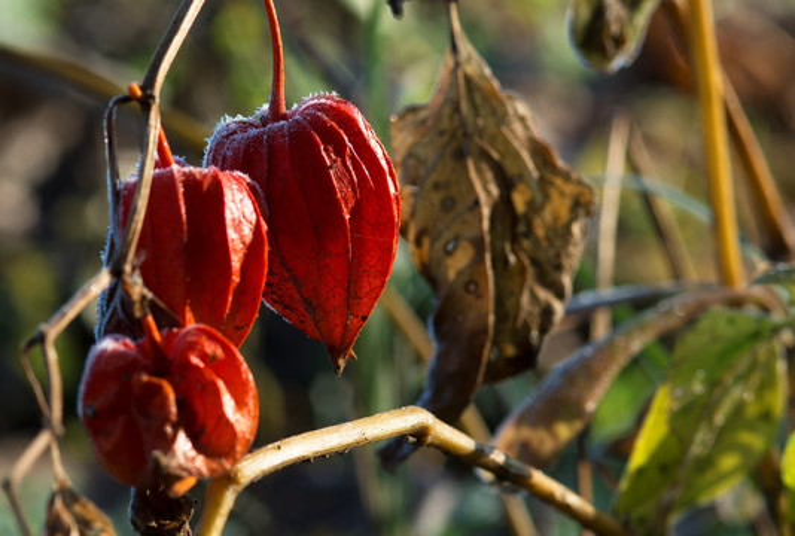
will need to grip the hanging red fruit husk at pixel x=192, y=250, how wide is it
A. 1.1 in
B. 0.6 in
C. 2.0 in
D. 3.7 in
A. 1.1 in

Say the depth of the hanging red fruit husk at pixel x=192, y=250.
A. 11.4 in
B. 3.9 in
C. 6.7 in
A. 11.4 in

